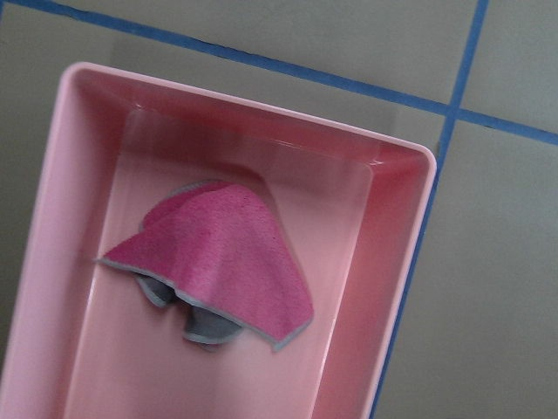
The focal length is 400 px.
Give the depth of the surface at [239, 134] relative to the camera.

roughly 14.1 in

From the surface at [148, 270], how far is the surface at [503, 269]?

roughly 12.8 in

Compare the depth of the surface at [503, 269] and the surface at [148, 270]. Which is farther?

the surface at [503, 269]

From where this photo was taken, how far away is the surface at [540, 106]?

roughly 14.8 in

So is the surface at [99, 338] further from the camera than 5.9 in, would you say?

yes

Tell me the distance from the viewpoint to the surface at [39, 309].

roughly 11.0 in

Need depth of the surface at [153, 121] from the camera.

roughly 13.8 in

